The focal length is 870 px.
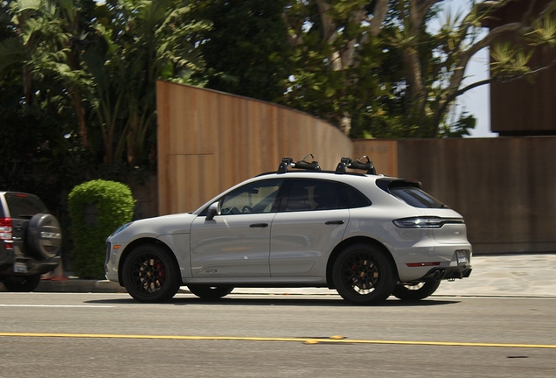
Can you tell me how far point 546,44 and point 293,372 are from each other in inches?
624

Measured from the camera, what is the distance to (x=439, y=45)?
2312 centimetres

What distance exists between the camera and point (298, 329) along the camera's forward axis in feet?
26.9

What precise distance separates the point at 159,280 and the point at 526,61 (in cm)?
1209

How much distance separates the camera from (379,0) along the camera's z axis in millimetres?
23438

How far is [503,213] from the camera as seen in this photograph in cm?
1777

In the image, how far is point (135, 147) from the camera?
717 inches

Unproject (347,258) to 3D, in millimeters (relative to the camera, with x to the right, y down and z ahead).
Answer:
(828, 828, 10398)

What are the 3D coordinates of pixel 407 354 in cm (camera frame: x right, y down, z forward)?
(100, 128, 674)

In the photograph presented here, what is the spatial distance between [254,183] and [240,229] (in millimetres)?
667

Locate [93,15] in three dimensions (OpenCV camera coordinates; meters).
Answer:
(-4.05, -3.81, 19.14)

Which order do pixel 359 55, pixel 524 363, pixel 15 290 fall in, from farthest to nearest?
pixel 359 55
pixel 15 290
pixel 524 363

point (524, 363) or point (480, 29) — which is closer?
point (524, 363)

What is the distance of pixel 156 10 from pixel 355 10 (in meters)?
7.14

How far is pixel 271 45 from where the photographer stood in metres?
20.2

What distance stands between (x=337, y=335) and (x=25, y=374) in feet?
9.21

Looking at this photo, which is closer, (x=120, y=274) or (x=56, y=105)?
(x=120, y=274)

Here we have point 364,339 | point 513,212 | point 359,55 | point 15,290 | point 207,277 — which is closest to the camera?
point 364,339

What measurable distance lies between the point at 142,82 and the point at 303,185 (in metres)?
8.16

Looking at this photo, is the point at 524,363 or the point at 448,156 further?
the point at 448,156

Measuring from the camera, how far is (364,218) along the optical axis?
408 inches

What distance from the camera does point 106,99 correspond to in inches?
709

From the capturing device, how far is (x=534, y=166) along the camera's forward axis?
1775cm
